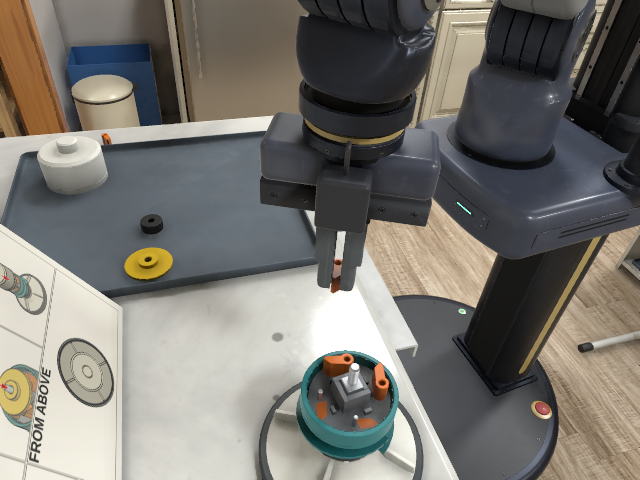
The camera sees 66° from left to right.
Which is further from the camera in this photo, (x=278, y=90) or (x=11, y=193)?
(x=278, y=90)

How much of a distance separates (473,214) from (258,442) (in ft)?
1.354

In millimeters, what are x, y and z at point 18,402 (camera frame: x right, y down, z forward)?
(-225, 121, 364)

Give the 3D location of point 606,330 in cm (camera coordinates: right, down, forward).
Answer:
(99.8, 31.5, 170.2)

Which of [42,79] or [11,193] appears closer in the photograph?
[11,193]

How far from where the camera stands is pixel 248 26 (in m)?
1.930

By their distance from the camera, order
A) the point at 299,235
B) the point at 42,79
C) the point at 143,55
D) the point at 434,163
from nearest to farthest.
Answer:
the point at 434,163 < the point at 299,235 < the point at 42,79 < the point at 143,55

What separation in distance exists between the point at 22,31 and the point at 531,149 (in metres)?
1.831

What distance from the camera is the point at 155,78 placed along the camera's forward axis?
8.407ft

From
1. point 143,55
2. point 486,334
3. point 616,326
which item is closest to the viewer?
point 486,334

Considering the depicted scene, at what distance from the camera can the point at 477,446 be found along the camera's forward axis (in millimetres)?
1087

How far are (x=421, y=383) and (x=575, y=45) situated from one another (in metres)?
0.845

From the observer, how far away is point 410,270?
6.152 feet

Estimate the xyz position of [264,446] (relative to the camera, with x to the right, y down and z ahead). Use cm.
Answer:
(-5.0, 18.5, 43.9)

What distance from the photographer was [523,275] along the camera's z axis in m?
1.018

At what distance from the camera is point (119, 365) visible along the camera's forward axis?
0.497 m

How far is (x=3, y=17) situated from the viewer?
1.703 meters

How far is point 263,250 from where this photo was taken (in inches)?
25.50

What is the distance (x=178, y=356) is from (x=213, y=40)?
1.697m

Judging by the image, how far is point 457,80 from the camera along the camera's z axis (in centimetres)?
239.2

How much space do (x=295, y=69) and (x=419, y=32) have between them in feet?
6.391

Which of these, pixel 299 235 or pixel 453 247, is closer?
pixel 299 235

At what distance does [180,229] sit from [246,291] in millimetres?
148
